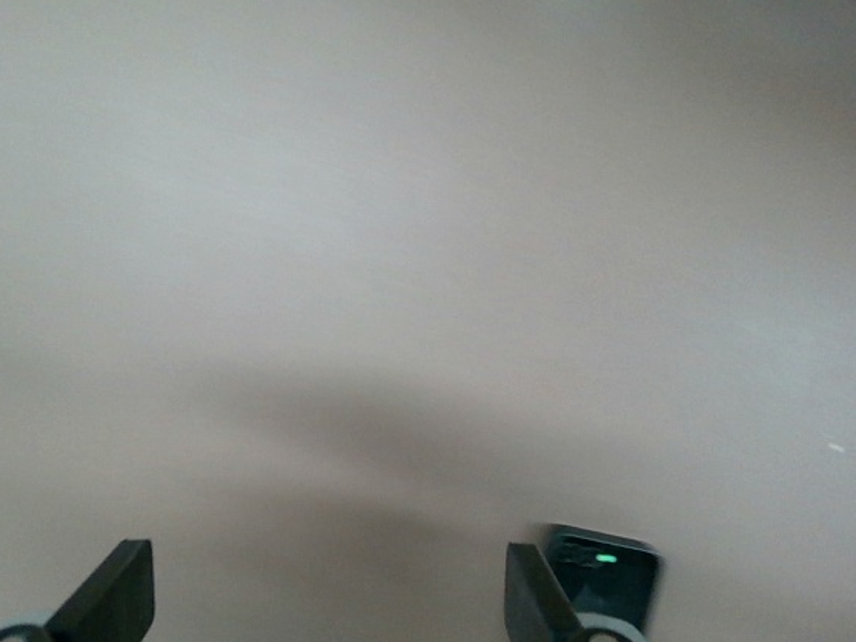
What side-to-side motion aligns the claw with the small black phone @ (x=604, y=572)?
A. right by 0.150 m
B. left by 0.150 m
A
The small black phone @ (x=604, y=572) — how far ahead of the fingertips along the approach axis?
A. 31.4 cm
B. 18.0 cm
B
